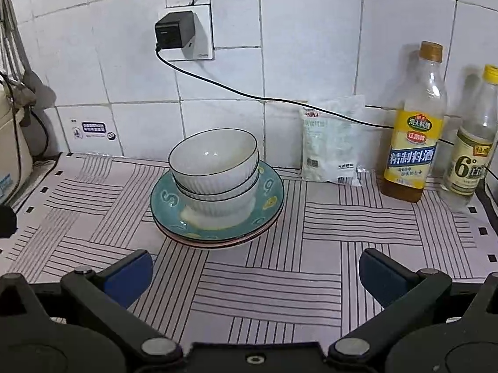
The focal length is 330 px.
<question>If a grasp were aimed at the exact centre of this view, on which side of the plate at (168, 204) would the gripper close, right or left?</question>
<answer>Right.</answer>
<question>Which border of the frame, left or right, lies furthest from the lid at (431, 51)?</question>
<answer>Left.</answer>
